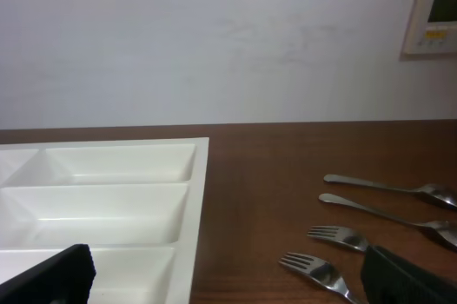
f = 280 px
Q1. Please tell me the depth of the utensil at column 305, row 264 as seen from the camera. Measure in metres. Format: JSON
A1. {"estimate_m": 0.287}

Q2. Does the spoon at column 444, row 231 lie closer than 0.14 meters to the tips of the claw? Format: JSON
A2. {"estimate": false}

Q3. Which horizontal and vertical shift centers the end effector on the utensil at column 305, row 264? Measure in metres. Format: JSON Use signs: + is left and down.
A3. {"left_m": -0.082, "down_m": 0.150}

